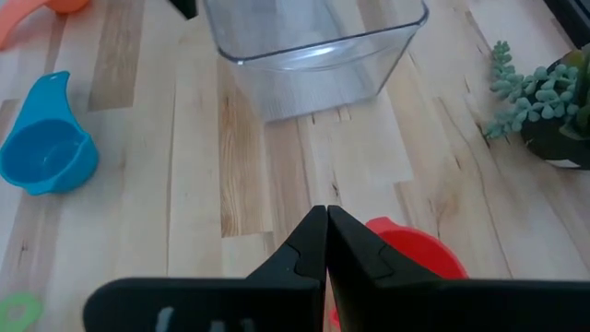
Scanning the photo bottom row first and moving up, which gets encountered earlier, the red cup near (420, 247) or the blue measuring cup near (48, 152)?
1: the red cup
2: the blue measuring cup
1: the red cup
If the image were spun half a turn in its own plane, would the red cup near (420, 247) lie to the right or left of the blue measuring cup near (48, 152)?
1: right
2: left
2: left
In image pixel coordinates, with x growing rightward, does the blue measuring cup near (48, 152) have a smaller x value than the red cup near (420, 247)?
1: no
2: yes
2: yes
